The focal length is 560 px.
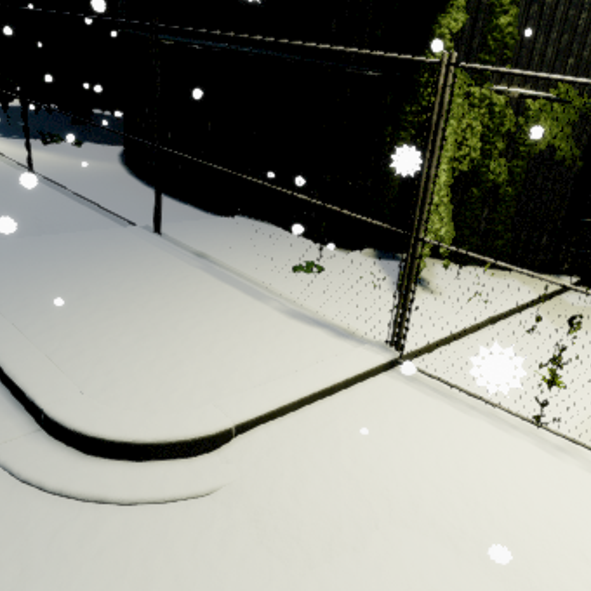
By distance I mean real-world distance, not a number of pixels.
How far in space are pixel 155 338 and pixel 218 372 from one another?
0.94m

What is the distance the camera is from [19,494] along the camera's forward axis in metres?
4.09

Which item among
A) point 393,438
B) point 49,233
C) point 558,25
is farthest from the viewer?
point 49,233

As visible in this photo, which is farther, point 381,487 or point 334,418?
point 334,418

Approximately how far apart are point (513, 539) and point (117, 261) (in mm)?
6106

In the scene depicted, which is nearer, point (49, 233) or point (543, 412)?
point (543, 412)

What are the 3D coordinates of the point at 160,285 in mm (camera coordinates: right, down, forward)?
(-1633, -78, 7229)

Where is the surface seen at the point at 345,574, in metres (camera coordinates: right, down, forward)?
(0.34, 1.86, 3.53)

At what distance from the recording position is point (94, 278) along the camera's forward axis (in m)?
7.23

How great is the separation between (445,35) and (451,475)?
654cm

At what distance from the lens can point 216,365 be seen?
5452 millimetres

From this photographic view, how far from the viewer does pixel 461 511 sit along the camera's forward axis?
400cm

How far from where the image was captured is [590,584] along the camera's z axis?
11.2 ft

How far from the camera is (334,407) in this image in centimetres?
518

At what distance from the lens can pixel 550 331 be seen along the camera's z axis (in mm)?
7403

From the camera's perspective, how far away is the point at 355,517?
3.96 meters

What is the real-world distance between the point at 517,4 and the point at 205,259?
18.9 ft

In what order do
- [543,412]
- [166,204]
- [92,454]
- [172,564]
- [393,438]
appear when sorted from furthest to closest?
[166,204] > [543,412] > [393,438] > [92,454] > [172,564]

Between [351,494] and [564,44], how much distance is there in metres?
7.41

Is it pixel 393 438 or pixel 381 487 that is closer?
pixel 381 487

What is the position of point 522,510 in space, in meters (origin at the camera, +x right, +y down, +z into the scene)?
(1.77, 1.68, 4.03)

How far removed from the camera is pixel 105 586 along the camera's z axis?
3.40 meters

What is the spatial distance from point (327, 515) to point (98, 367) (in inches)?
101
